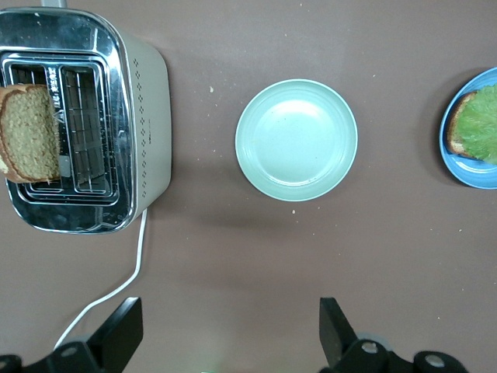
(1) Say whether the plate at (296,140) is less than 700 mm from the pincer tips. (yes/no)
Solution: Yes
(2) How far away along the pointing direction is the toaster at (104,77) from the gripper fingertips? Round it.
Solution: 17 cm
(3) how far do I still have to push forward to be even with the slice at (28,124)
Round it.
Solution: 16 cm
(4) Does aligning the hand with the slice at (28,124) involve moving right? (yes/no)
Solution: No
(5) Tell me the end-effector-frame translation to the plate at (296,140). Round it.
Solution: 9 cm right, then 12 cm up, then 35 cm forward
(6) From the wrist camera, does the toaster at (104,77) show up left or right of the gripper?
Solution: Left
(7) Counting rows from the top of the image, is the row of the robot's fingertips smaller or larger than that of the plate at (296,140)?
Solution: Larger
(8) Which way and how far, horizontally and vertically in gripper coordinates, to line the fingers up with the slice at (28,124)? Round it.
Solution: 23 cm left, then 12 cm up
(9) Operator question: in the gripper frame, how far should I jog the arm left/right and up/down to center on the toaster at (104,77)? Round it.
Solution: 15 cm left, then 17 cm up
